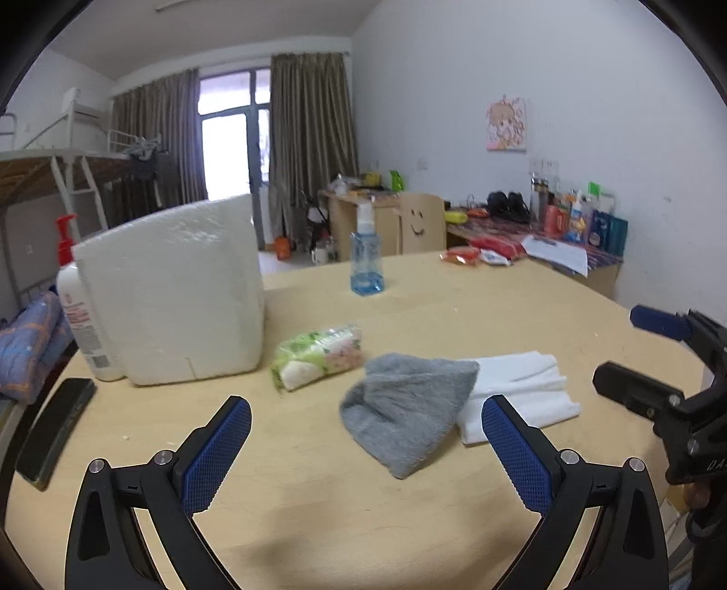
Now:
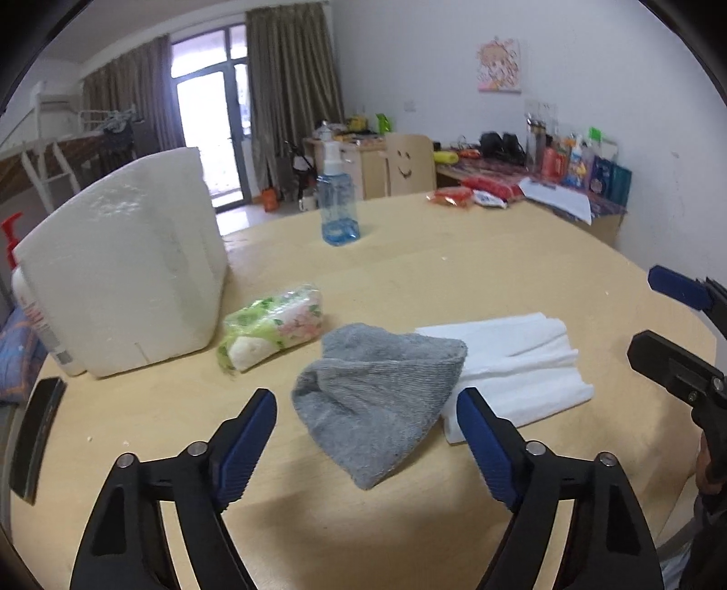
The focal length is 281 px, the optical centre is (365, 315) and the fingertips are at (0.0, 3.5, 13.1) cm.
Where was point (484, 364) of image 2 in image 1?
[491, 385]
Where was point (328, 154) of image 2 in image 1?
[363, 214]
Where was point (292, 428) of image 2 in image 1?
[337, 434]
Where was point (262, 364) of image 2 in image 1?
[308, 386]
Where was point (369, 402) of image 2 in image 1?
[405, 407]
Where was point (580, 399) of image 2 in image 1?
[569, 414]
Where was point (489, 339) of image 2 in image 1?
[495, 368]
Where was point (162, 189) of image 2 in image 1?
[236, 227]
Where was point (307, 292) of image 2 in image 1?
[350, 329]
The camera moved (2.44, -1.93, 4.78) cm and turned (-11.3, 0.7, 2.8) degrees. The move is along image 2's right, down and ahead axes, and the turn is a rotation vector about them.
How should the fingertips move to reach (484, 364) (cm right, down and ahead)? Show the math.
Same point in image 1: (491, 385)
Lens distortion: too large to triangulate
Depth by eye ≈ 16.0 cm
Right of the camera ≈ 7.3 cm
Down from the camera ≈ 3.0 cm
From the fingertips = (right, down, depth) − fingertips = (7.3, 3.0, 16.0) − (0.0, 3.5, 13.1) = (7.3, -0.5, 2.9) cm
Would closing now pinch that exact spot? no
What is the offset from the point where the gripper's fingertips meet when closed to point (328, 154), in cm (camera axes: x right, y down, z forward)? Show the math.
Same point in image 1: (363, 214)
Lens distortion: too large to triangulate
Depth by eye ≈ 27.6 cm
Right of the camera ≈ -4.1 cm
Down from the camera ≈ -18.1 cm
From the fingertips = (right, down, depth) − fingertips = (-4.1, -18.1, 27.6) − (0.0, 3.5, 13.1) = (-4.1, -21.6, 14.5) cm
Would closing now pinch that exact spot? no
